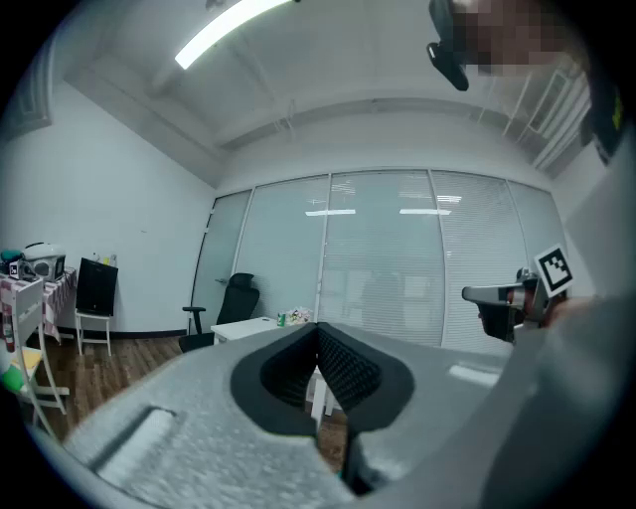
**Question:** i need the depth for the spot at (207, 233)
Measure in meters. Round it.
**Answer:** 2.1

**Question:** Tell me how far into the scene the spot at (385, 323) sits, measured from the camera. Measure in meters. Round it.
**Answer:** 1.1

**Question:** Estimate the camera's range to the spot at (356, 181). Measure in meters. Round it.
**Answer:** 1.5

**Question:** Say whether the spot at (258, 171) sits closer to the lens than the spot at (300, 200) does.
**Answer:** No.

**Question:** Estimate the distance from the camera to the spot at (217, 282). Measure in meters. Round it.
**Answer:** 1.8

